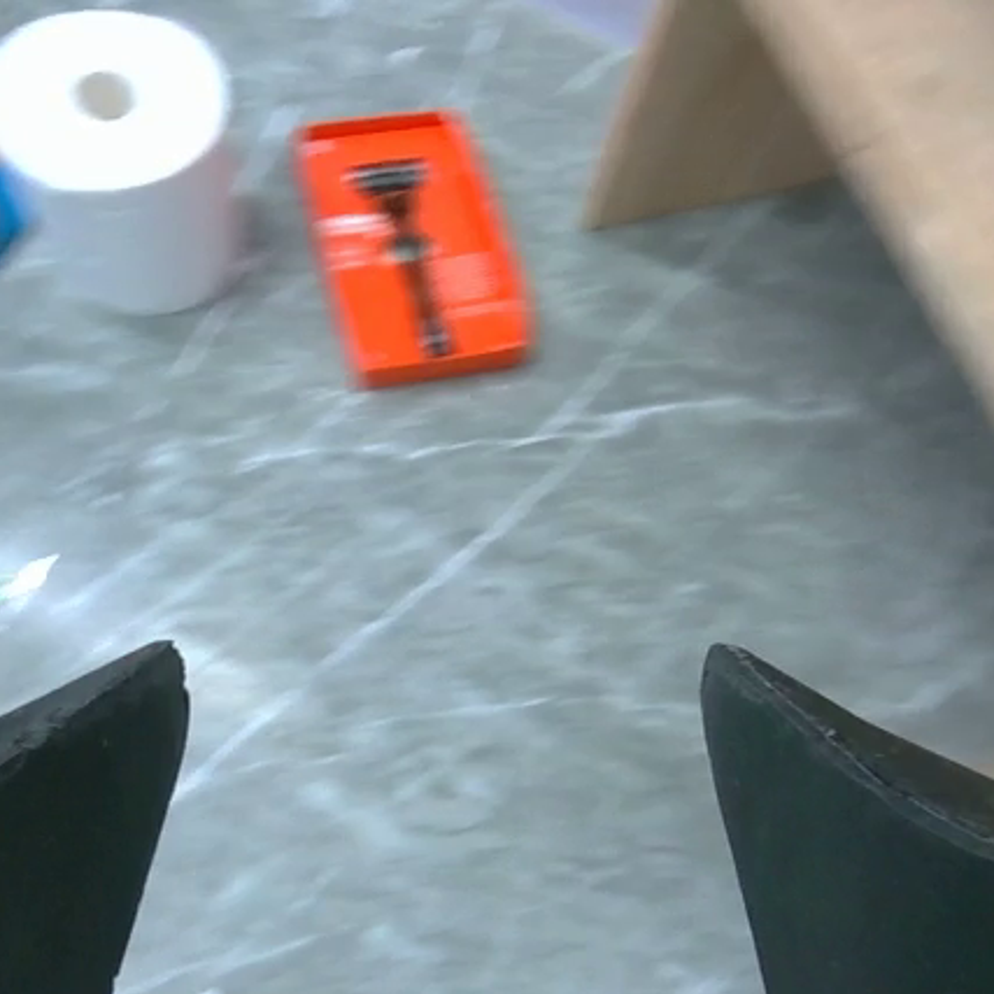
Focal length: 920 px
[request] Should an alarm that triggers when the white paper-towel roll at pixel column 101, row 103 is left of the gripper in the camera view stay silent?
A: no
B: yes
[reply] A
[request] If this photo were cropped to just its left half, would most of the white paper-towel roll at pixel column 101, row 103 survive the crop?
A: no
B: yes
[reply] B
